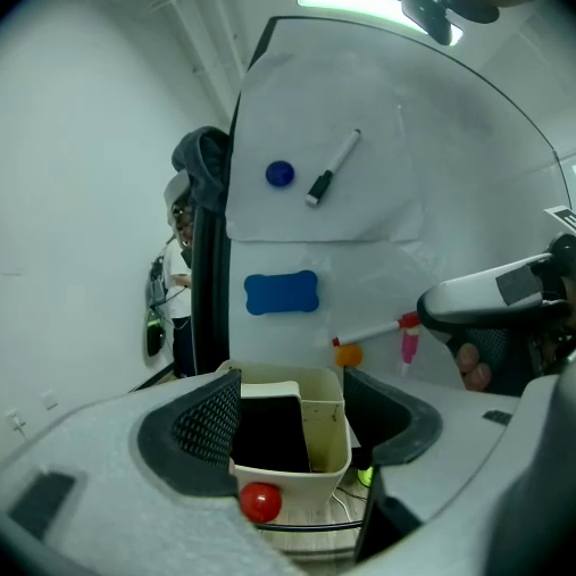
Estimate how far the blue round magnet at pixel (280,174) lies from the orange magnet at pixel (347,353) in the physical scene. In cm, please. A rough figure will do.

20

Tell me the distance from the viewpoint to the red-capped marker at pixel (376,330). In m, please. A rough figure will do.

0.17

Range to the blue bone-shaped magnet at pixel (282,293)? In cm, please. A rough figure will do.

16

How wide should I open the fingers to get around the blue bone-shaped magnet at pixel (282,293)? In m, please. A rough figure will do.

0.04

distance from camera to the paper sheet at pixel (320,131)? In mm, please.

156

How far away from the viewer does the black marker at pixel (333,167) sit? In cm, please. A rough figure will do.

15

